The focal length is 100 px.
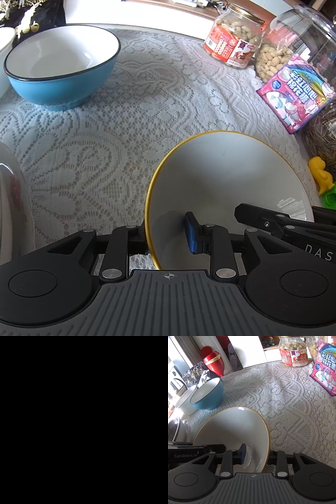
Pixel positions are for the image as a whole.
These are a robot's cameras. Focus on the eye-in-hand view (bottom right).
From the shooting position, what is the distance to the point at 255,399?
0.916 ft

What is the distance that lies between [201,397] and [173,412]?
2.480 m

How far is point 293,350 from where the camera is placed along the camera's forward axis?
0.868ft

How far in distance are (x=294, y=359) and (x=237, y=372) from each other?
11.83 inches

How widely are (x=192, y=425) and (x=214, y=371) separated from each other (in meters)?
1.278

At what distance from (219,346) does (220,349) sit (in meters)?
0.082

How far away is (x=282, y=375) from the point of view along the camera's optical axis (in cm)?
31.4

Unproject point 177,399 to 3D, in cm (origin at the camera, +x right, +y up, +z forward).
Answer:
(-191.7, 55.3, 187.4)

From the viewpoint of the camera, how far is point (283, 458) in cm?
7.6

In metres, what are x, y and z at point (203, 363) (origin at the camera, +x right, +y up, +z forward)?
(-0.226, 0.261, 0.348)

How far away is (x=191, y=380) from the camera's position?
42.2 cm

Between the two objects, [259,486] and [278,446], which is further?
[278,446]

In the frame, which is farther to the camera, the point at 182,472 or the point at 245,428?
the point at 245,428

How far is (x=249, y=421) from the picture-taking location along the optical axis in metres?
0.142

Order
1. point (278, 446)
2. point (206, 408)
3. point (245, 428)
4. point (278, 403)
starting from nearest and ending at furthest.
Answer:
point (245, 428) → point (278, 446) → point (278, 403) → point (206, 408)

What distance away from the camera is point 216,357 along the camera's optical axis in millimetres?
1110

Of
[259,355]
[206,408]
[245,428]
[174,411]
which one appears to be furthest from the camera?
[174,411]

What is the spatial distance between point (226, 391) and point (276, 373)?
8.27 inches

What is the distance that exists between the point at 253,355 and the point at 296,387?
1.493m

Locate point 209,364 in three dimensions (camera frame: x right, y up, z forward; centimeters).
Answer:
(-63.4, 82.2, 116.2)

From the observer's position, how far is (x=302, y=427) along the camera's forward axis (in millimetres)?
178

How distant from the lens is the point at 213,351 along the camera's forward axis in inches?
47.08

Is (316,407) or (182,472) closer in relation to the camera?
(182,472)
